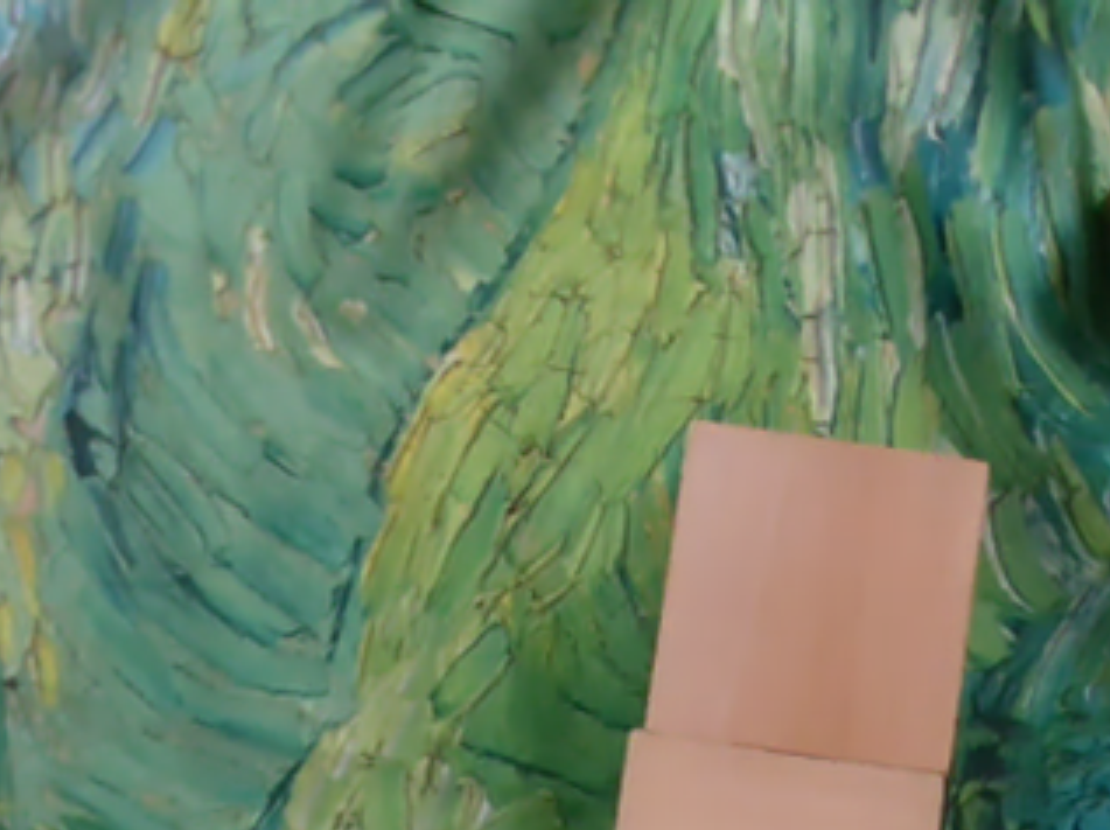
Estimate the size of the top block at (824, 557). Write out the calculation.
Physical size ≈ 6.0 cm
Endpoints: (797, 755), (840, 443)
Size in the image = sqrt((840 - 797)^2 + (755 - 443)^2) = 315 px
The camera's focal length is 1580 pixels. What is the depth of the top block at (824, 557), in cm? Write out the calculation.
Distance = focal length * physical size / size in the image = 1580 * 6.0 / 315 = 30.1 cm
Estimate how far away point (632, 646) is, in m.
0.350
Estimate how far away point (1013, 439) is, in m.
0.346
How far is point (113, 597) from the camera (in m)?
0.344
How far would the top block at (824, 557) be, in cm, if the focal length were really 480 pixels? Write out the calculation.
Distance = focal length * physical size / size in the image = 480 * 6.0 / 315 = 9.1 cm
